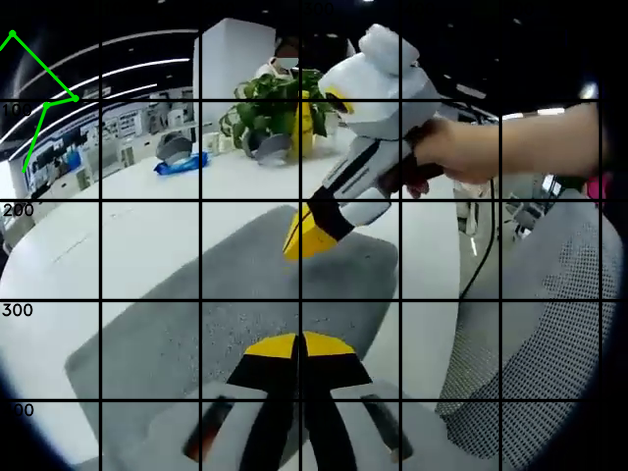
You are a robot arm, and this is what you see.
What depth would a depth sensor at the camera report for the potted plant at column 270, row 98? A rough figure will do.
49 centimetres
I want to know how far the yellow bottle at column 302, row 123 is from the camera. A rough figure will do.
52 centimetres
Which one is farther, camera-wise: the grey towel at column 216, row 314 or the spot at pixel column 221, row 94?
the spot at pixel column 221, row 94
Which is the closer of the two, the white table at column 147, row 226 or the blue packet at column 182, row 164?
the white table
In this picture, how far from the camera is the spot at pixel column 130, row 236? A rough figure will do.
25 centimetres
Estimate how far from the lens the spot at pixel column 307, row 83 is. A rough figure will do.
50 centimetres
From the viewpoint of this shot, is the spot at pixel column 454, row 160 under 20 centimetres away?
yes
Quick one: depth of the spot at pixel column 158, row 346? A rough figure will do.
13 centimetres
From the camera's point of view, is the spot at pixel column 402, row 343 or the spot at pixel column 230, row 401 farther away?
the spot at pixel column 402, row 343
